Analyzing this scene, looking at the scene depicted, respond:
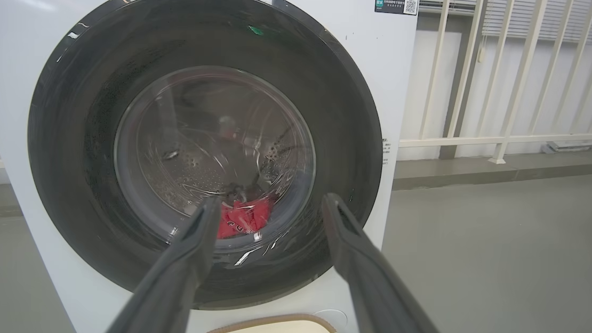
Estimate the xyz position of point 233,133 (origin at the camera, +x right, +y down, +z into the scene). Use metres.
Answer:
(-0.104, -0.055, 0.431)

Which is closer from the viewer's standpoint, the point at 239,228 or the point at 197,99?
the point at 197,99

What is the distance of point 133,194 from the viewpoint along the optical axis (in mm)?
401

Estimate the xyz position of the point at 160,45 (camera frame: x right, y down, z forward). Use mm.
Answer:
(-165, -148, 309)

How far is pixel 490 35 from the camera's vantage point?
1.464 metres

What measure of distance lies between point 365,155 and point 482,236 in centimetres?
98.0

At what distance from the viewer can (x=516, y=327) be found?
0.671 metres

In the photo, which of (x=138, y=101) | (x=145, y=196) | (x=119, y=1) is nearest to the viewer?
(x=119, y=1)

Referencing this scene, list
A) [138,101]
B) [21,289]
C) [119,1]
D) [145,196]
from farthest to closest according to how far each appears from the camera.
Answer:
[21,289] > [145,196] > [138,101] > [119,1]

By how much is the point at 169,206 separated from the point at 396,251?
0.818 metres

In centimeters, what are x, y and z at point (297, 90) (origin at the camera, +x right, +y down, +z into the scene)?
(0.1, -10.3, 35.9)

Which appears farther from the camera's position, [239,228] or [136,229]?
[239,228]

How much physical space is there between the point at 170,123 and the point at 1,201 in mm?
1370

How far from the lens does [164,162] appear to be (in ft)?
1.415

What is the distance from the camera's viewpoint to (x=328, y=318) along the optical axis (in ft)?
1.841

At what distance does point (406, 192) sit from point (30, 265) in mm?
1656

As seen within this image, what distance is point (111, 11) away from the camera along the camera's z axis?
27.7 centimetres

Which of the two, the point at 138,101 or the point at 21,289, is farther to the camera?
the point at 21,289

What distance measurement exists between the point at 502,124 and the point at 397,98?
170.6 centimetres

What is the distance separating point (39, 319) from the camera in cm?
62.9

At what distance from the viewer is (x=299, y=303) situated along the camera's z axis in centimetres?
52.7

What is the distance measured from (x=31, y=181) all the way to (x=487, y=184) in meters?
1.907

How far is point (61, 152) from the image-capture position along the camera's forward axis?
31.6 centimetres
